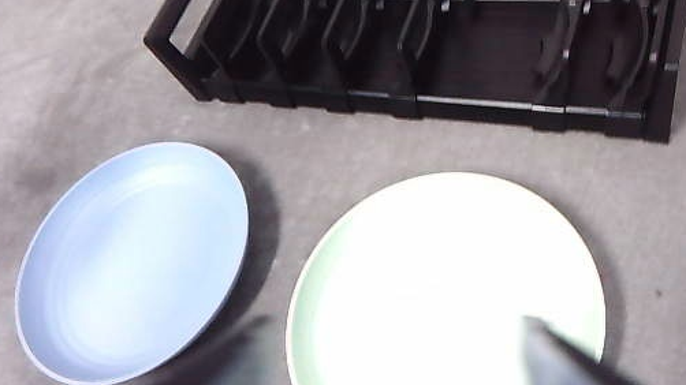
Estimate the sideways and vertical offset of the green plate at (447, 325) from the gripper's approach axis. Aligning the claw with the green plate at (447, 325) in the gripper's own frame takes 0.026 metres right and 0.143 metres down.
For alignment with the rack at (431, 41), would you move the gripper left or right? To line up with the rack at (431, 41), the gripper must shift right.
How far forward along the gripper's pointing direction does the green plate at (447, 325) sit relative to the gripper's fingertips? The along-axis distance from the fingertips to the green plate at (447, 325) works out to 0.242 metres.
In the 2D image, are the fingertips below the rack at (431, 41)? Yes.
